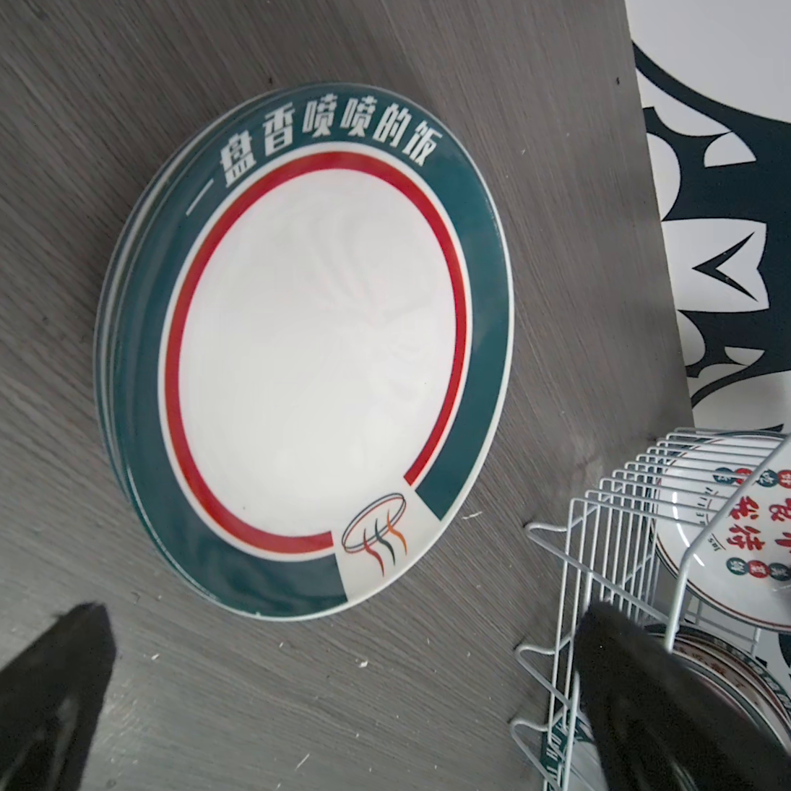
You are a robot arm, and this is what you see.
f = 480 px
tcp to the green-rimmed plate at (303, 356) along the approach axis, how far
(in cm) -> around 11.7 cm
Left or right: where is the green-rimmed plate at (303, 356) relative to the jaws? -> left
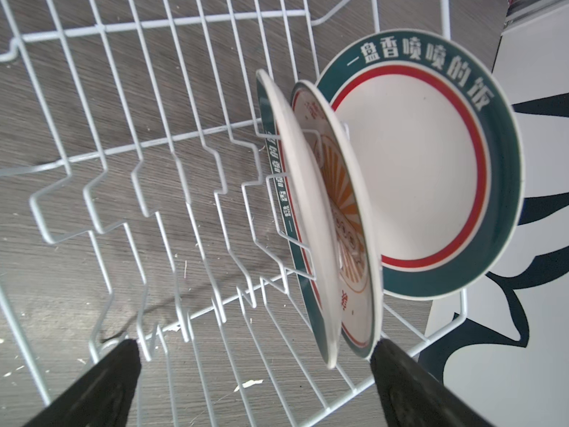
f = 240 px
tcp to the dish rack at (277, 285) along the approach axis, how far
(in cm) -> around 14.8 cm
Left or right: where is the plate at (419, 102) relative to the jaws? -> right
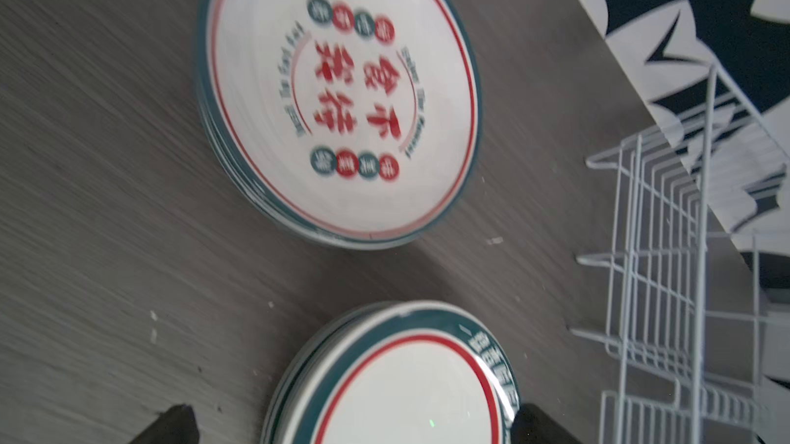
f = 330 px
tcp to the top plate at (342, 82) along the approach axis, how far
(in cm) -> around 17.7 cm
